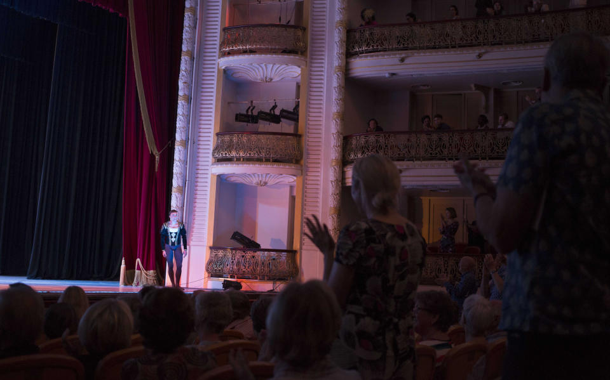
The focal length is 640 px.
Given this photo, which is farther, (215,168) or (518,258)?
(215,168)

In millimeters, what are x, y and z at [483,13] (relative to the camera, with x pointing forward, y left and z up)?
(13828, -3873, 3852)

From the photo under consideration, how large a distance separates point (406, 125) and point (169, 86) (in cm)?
574

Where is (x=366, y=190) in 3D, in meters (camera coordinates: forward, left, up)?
(2.27, -0.22, 0.00)

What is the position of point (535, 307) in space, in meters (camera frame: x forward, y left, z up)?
(1.53, -0.56, -0.28)

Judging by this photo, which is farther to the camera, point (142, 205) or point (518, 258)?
point (142, 205)

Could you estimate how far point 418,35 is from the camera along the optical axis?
13.8 metres

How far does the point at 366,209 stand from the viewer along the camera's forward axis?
2318mm

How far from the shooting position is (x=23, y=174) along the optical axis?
15.8m

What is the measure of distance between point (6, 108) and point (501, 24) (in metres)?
11.6

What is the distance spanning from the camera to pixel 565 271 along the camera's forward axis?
1.53m

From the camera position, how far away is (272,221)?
15695mm

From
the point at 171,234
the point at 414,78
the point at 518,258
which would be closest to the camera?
the point at 518,258

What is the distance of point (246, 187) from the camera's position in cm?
1591

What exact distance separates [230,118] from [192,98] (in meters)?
1.15

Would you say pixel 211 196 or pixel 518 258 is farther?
pixel 211 196

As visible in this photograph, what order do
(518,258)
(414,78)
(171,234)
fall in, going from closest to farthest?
(518,258) → (171,234) → (414,78)

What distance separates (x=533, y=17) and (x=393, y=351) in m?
12.4

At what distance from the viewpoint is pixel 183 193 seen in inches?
555

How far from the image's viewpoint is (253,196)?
51.9 ft

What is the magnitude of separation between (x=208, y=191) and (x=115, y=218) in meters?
3.02

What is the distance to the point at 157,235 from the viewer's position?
46.2 ft

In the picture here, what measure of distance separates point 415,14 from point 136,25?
668cm
